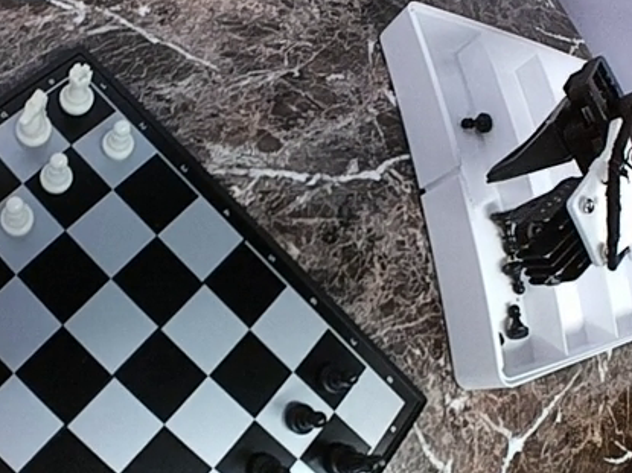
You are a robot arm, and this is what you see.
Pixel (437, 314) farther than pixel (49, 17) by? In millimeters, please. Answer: Pixel (437, 314) sits 69 mm further back.
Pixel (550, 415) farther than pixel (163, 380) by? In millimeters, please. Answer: Pixel (550, 415) sits 137 mm further back.
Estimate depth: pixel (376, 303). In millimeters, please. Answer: Estimated at 313 mm.
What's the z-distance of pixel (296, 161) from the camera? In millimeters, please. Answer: Pixel (296, 161) sits about 315 mm away.
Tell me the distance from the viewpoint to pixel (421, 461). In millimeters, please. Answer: The depth is 298 mm.
